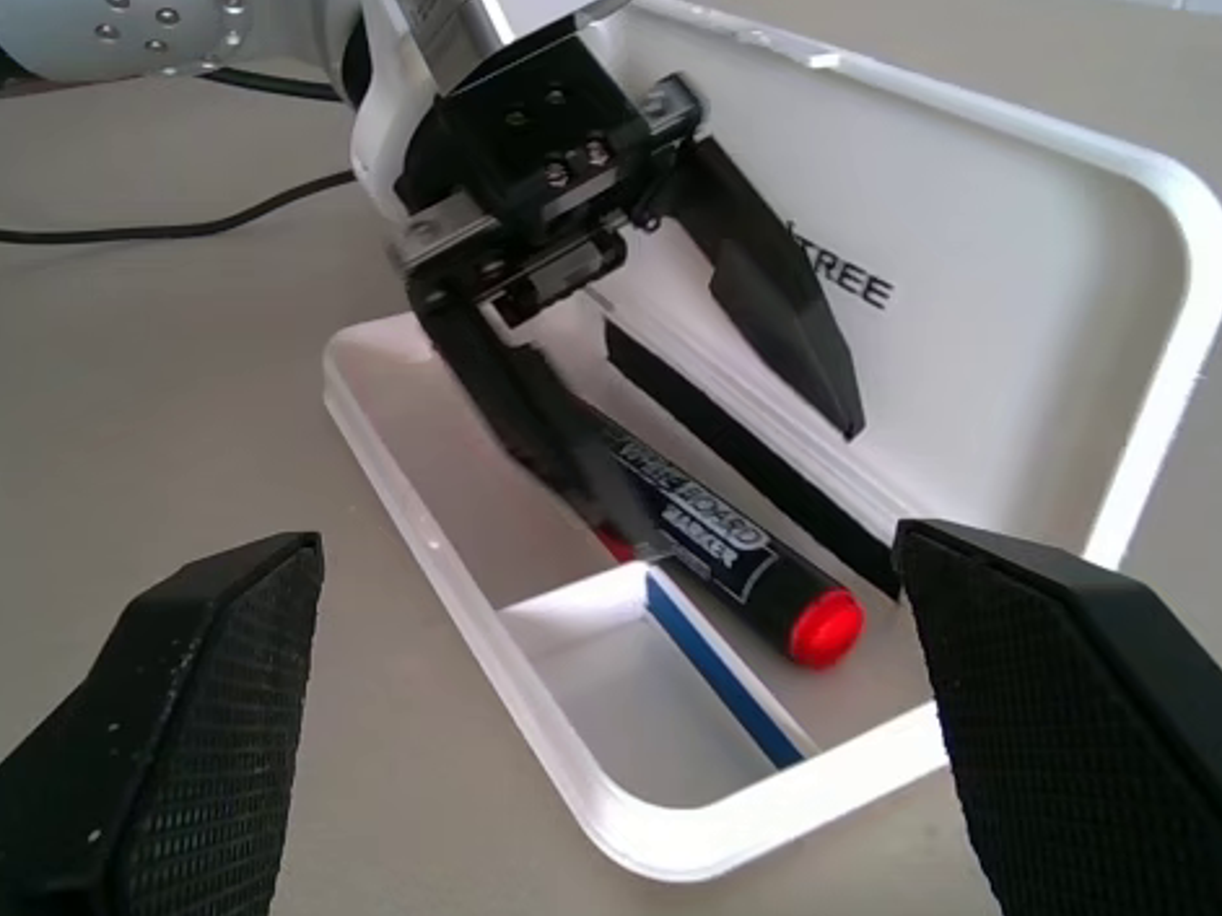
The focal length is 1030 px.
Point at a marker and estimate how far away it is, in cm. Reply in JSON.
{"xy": [800, 611], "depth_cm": 23.7}
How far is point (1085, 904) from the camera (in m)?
0.070
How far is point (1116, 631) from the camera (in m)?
0.071
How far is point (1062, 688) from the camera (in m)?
0.073
